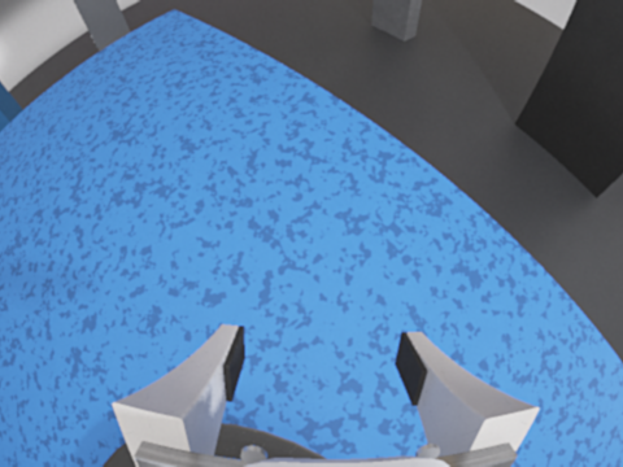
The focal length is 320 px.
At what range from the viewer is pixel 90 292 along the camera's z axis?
10.14 inches

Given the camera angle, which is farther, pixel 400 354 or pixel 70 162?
pixel 70 162

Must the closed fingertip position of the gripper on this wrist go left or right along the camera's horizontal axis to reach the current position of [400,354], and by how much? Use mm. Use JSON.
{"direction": "right", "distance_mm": 30}

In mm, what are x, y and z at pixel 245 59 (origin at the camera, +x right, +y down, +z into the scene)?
(-93, -250, 403)

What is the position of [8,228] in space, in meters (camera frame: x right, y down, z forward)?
(-0.417, -0.006, 0.298)

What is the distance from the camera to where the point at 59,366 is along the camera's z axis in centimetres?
22.4

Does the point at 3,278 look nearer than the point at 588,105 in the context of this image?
Yes

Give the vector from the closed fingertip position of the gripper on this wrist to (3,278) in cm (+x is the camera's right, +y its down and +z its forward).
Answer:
(-39.4, 1.3, 14.7)

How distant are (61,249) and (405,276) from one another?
359mm

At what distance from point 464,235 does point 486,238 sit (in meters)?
0.024

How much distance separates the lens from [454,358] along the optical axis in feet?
0.732

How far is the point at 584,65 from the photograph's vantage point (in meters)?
0.989

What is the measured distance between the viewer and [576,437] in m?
0.175

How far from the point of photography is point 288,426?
0.207 metres

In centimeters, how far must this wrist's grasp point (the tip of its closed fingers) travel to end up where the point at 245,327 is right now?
13.9

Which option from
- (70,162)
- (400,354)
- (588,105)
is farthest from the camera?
(588,105)

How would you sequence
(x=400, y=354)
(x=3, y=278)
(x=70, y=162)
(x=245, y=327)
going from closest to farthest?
(x=400, y=354) < (x=245, y=327) < (x=3, y=278) < (x=70, y=162)

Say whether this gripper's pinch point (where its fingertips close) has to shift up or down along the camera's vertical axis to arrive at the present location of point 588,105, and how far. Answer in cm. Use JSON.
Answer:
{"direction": "up", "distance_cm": 69.7}

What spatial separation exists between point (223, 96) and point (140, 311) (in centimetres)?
27.2

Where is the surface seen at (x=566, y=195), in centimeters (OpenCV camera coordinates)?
(142.4, -21.2, 137.2)

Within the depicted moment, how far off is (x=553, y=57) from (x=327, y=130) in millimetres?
1641

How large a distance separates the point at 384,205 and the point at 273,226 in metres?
0.103

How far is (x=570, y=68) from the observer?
106.7 centimetres

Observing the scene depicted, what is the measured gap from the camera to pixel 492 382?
0.211 meters

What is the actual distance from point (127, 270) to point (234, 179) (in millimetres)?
138

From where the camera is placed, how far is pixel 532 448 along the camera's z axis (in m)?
0.180
